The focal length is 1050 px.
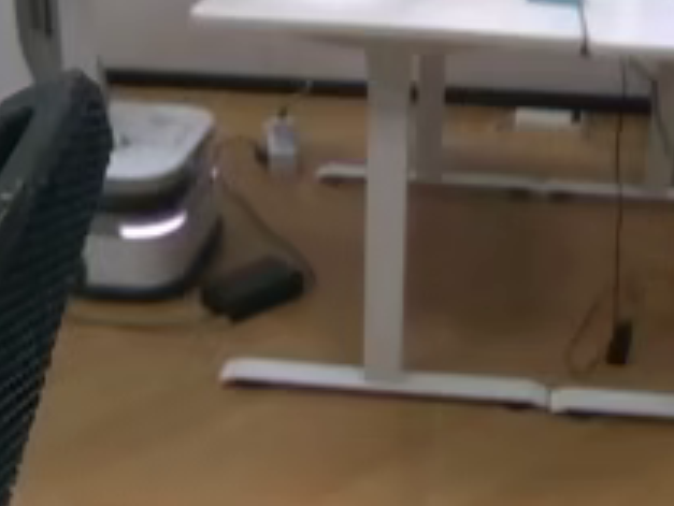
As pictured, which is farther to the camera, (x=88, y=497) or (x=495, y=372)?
(x=495, y=372)

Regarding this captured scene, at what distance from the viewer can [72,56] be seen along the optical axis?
7.130ft

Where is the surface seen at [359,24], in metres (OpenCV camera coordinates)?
(0.036, -0.342, 1.544)

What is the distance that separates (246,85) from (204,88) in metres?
0.141

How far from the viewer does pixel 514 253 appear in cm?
242.1

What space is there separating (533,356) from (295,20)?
33.49 inches

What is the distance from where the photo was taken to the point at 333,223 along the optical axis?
2535 millimetres

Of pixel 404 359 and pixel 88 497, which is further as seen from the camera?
pixel 404 359

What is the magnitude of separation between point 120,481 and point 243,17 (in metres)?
0.751

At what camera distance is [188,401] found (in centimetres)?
191.0

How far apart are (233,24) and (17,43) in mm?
691

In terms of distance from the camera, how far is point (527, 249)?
2.419m

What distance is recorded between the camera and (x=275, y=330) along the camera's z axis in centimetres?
211.8

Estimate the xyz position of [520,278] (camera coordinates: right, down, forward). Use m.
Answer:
(0.411, 0.055, 2.309)

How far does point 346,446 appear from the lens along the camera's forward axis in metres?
1.791

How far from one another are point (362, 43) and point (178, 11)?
193.2 centimetres

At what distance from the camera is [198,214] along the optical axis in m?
2.294

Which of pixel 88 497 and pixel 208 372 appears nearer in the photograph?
pixel 88 497

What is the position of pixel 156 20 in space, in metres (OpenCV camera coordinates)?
(-0.582, -0.763, 3.436)

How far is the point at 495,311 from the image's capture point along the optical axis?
2182mm

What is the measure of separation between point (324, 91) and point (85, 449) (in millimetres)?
1893
